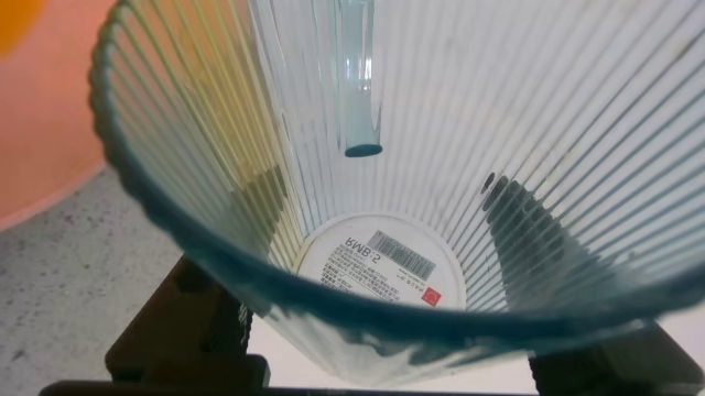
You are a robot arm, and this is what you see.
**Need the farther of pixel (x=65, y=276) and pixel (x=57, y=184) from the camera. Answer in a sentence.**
Seen from the camera, of pixel (x=65, y=276) and pixel (x=57, y=184) the further one is pixel (x=65, y=276).

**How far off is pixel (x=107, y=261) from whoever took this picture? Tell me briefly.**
Judging by eye, pixel (x=107, y=261) is 22.1 cm from the camera.

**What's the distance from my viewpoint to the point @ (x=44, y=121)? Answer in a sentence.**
The distance from the camera to the point @ (x=44, y=121) is 9.3 cm.

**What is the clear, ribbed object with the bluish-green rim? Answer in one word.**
Cup

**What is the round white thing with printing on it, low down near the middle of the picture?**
It is a printed label.

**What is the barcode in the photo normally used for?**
Scanning to identify a product

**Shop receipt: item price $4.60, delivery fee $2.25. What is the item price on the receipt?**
$4.60

